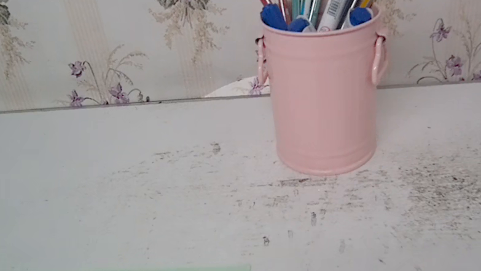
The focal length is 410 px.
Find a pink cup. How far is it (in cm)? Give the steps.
Location: (325, 68)
Edges: (318, 32), (336, 173)
Apparent size = √((336 − 318)² + (173 − 32)²) = 142 px
Physical size ≈ 11.0 cm
Depth = focal length × physical size / apparent size = 410 × 11.0 / 142 = 31.8 cm
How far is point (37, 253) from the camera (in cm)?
30.1
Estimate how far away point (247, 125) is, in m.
0.419
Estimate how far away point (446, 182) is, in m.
0.332
